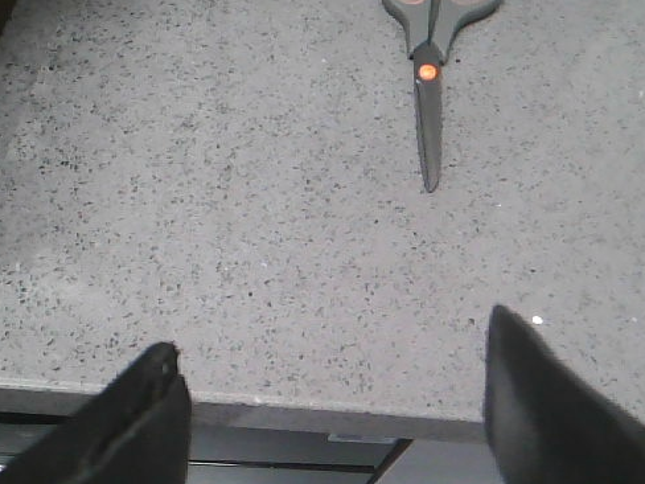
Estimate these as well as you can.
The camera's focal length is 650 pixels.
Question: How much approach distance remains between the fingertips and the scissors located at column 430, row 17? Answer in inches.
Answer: Looks like 12.9 in.

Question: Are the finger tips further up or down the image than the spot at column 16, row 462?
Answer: In the image, the finger tips appear further up.

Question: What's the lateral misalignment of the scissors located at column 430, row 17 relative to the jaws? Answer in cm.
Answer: It comes to 5.9 cm to the right.

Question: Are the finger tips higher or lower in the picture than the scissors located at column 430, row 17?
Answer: In the picture, the finger tips appear lower than the scissors located at column 430, row 17.

